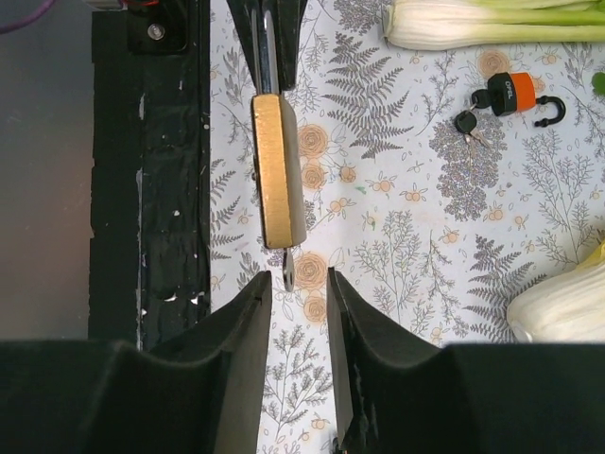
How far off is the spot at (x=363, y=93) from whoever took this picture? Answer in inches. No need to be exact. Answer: 17 in
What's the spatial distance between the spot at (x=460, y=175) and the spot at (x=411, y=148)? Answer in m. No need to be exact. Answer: 0.06 m
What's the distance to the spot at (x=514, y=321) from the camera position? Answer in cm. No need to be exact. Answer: 37 cm
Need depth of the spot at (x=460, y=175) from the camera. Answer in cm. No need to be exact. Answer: 42 cm
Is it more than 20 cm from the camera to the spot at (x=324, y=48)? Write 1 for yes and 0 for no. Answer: 1
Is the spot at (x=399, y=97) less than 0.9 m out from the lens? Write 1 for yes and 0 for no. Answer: 1
